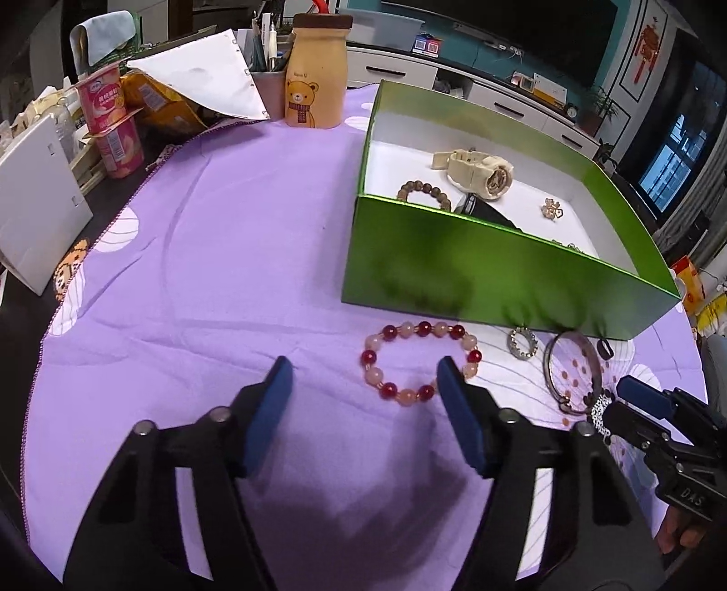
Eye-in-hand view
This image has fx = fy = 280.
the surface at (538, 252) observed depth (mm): 105
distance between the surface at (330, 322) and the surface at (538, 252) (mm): 109
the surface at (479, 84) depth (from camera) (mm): 1275
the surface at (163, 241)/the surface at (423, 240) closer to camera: surface at (423, 240)
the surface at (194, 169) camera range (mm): 206
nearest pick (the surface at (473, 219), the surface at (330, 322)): surface at (473, 219)
